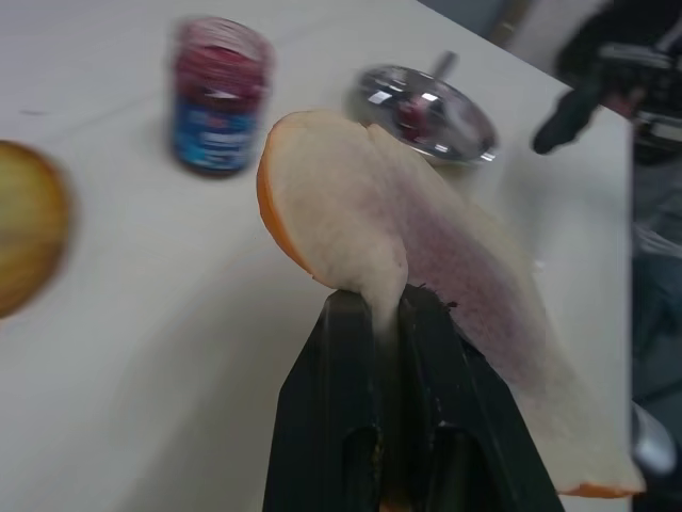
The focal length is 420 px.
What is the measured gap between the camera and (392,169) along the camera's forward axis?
119mm

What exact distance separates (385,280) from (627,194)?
497 millimetres

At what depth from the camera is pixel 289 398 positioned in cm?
6.6

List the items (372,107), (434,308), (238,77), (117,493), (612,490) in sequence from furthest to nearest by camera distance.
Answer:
(372,107)
(238,77)
(117,493)
(612,490)
(434,308)

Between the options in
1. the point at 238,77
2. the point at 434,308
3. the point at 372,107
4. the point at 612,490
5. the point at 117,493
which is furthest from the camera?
the point at 372,107

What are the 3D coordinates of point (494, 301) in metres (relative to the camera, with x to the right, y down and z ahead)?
(0.046, 0.012, 0.126)

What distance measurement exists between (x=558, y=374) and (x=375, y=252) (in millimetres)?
76

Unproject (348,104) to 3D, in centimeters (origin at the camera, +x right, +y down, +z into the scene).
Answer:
(0.8, -14.5, 38.5)

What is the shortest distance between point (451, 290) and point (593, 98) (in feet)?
0.590

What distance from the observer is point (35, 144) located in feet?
0.812

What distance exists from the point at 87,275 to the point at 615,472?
0.227 m

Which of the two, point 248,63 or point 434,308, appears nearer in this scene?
point 434,308

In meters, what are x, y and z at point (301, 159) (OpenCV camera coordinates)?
(-0.009, -0.025, 0.101)

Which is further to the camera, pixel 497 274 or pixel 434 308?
pixel 497 274

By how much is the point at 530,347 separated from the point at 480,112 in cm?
33.3

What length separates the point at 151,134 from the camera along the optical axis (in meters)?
0.282

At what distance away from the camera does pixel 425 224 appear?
119mm

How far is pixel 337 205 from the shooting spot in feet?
0.322

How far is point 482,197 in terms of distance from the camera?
0.363m

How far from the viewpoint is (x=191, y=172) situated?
272mm

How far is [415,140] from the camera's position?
14.75 inches

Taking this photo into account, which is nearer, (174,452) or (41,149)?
(174,452)

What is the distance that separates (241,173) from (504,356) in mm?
216
